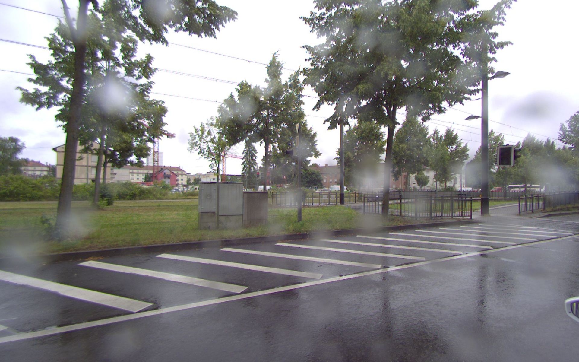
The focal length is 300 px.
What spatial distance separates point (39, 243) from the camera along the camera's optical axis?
6.08 m

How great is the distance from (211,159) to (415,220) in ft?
79.9

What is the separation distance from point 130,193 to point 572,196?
40.9 meters

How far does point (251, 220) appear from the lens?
9.38m

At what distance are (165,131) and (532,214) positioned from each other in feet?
67.4

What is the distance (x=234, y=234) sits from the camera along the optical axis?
7.33m

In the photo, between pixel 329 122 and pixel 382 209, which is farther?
pixel 382 209

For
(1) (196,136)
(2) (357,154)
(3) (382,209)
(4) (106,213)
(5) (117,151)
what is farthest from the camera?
(2) (357,154)

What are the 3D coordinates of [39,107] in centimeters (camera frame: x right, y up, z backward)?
(-1204, 345, -1418)

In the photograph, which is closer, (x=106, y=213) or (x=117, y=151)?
(x=106, y=213)

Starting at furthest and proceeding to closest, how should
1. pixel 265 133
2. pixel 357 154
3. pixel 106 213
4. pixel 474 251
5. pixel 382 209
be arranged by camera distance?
pixel 357 154
pixel 265 133
pixel 106 213
pixel 382 209
pixel 474 251

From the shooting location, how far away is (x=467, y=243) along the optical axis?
7.47 meters

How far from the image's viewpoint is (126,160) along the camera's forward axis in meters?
27.3

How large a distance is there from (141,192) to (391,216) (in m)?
34.7

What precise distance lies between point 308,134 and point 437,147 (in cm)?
1417

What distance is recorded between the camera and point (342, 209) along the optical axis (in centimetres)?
1560

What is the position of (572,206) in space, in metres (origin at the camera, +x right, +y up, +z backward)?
(16.95, -1.37, -17.95)

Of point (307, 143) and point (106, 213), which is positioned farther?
point (307, 143)

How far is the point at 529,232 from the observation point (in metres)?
9.41

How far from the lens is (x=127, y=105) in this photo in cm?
1836

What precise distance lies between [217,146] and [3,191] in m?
22.0

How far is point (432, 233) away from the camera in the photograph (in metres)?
8.75

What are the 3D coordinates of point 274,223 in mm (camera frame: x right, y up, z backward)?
(-545, -1235, -9524)
